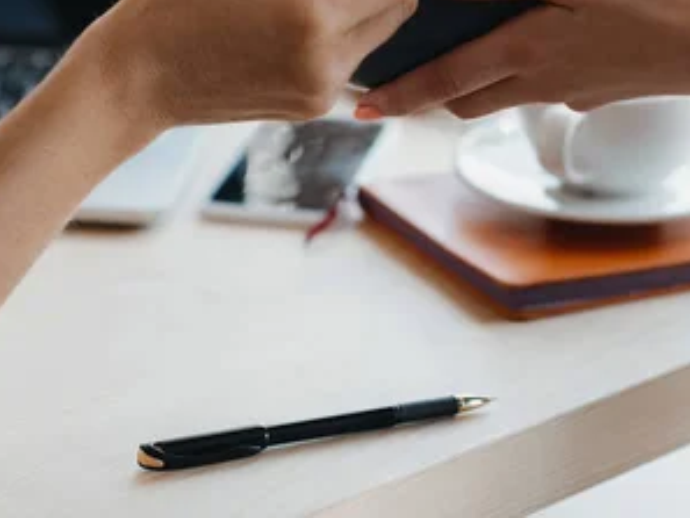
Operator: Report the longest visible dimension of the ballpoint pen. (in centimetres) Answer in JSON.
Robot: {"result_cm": 13.0}
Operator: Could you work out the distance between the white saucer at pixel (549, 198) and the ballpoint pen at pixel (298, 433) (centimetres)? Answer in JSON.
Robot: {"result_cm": 20.2}
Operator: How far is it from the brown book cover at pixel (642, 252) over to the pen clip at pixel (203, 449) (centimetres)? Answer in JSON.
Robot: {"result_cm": 22.6}
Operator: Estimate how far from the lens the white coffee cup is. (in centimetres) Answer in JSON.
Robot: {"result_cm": 95.3}
